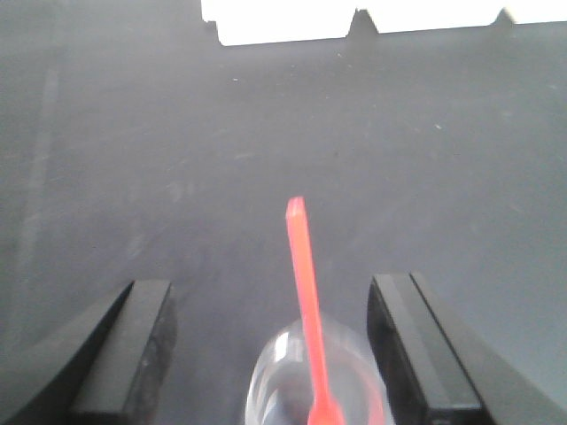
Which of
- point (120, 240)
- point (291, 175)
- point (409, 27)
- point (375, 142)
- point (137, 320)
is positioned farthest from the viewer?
point (409, 27)

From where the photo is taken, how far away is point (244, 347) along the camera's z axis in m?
0.26

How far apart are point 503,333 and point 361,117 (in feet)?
0.65

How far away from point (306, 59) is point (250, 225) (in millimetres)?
196

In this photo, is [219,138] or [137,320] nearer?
[137,320]

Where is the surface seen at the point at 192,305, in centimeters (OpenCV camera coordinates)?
(-5.0, 7.0, 27.1)

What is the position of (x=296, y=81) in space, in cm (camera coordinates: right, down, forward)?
(2.1, -10.4, 40.4)

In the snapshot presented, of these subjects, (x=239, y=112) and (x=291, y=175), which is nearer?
(x=291, y=175)

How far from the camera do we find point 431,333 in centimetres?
8.9

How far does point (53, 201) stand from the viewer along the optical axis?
0.31 metres

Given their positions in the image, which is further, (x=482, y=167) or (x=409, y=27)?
(x=409, y=27)

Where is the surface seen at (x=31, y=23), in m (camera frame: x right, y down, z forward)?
(-0.240, -0.169, 0.437)

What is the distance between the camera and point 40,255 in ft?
0.94

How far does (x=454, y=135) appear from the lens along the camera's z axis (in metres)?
0.37

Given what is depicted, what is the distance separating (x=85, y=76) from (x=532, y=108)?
0.40 metres

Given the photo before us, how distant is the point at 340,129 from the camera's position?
1.215ft

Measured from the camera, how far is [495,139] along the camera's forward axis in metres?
0.37

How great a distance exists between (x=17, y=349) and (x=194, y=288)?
0.340 feet

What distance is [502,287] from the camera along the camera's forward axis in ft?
0.95

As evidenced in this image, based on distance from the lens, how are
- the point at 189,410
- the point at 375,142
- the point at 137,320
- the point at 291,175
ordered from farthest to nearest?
the point at 375,142
the point at 291,175
the point at 189,410
the point at 137,320

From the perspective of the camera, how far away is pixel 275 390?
23.2cm

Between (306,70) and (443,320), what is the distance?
0.35 metres
